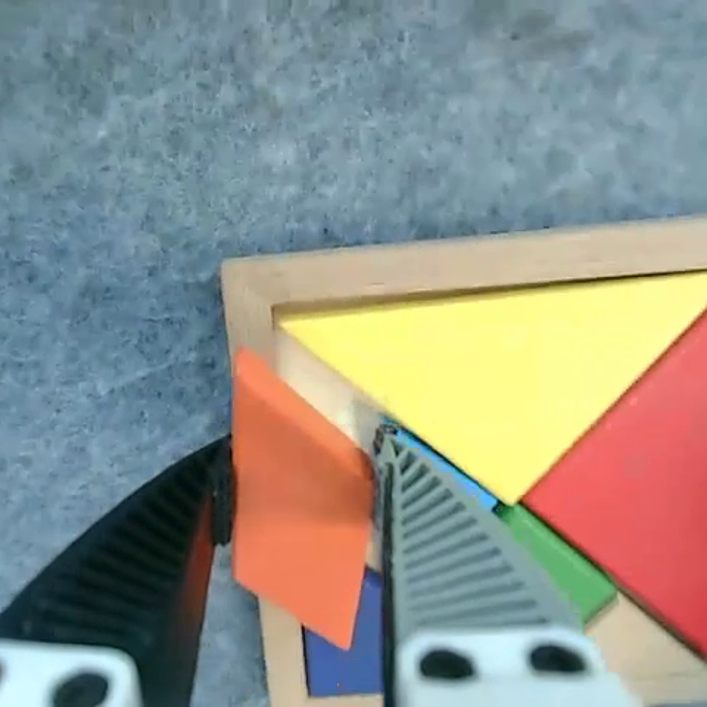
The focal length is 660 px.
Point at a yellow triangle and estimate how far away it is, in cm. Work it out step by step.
Location: (498, 376)
Edges: (506, 292), (527, 489)
Size in pixels = sqrt((527 - 506)^2 + (489 - 292)^2) = 198 px
Physical size: about 4.6 cm
Depth = focal length * physical size / size in pixels = 660 * 4.6 / 198 = 15.3 cm
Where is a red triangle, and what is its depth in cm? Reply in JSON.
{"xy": [638, 494], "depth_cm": 15.2}
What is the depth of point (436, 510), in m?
0.105
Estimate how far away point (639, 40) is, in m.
0.137
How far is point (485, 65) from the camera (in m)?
0.138
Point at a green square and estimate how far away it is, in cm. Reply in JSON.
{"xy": [582, 582], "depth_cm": 15.7}
